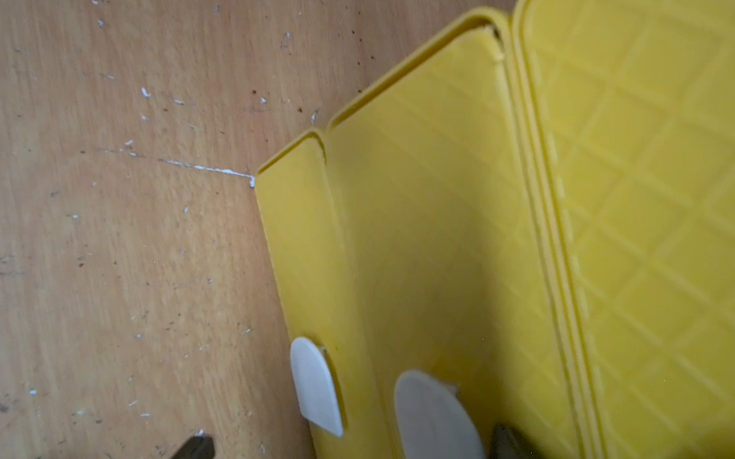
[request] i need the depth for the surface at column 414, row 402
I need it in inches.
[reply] 4.4
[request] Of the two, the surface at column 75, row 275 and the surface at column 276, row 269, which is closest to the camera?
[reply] surface at column 75, row 275
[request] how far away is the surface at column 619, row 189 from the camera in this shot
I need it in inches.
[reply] 2.7
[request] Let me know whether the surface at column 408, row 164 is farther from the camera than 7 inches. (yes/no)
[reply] No
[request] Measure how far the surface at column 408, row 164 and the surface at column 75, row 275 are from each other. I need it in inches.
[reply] 5.7
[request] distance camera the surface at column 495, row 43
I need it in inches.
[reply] 3.1
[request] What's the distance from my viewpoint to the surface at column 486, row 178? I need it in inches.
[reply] 3.3
